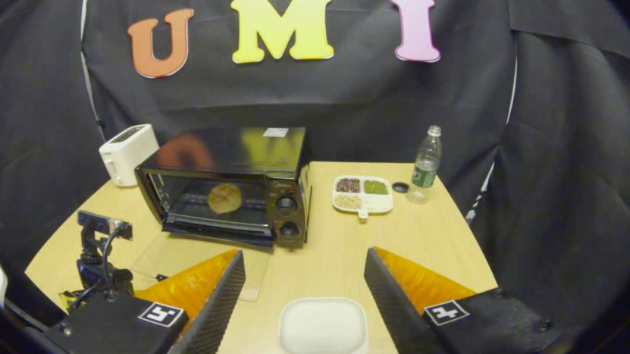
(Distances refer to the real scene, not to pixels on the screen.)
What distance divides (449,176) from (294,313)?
0.890 meters

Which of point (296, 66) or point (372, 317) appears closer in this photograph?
point (372, 317)

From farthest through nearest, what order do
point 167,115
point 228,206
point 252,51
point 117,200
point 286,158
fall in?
point 167,115, point 252,51, point 117,200, point 228,206, point 286,158

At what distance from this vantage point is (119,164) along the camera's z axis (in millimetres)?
585

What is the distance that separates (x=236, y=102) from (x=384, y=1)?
68.9cm

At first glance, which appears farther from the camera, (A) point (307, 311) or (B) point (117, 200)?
(B) point (117, 200)

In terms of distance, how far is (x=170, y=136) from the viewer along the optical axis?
33.90 inches

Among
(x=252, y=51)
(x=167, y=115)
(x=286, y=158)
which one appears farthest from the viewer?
(x=167, y=115)

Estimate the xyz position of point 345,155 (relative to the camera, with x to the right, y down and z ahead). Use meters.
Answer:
(0.114, -0.092, 0.900)

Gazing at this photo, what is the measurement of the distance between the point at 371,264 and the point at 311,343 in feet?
0.944

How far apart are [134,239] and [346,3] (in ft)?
3.373

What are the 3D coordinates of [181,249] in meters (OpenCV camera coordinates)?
(-0.289, 0.186, 0.459)

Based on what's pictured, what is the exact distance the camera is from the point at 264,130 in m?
0.601

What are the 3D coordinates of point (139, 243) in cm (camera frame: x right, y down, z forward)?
(-41.2, 19.2, 45.2)

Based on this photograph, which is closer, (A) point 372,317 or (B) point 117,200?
(A) point 372,317

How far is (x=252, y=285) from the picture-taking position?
394mm

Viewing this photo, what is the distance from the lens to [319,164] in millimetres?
778

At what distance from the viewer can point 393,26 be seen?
0.654 m

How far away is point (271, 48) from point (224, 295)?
2.770 feet

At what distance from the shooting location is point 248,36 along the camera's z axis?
2.273 ft

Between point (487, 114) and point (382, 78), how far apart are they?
486 millimetres

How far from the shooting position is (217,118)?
33.13 inches

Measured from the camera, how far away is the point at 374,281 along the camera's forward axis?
0.128 metres
